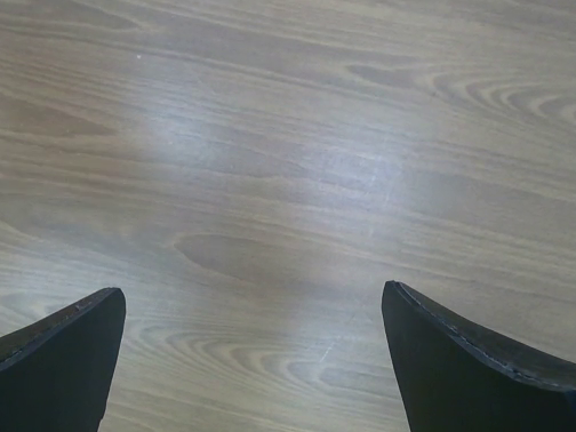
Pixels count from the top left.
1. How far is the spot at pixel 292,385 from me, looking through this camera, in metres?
0.317 m.
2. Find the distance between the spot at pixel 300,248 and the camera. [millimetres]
311 mm.
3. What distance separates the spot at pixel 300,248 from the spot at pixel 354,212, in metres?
0.045 m.
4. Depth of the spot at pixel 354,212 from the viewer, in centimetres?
30.9 cm.
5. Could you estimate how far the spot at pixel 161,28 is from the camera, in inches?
12.0 in.
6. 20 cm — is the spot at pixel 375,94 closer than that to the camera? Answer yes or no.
No.
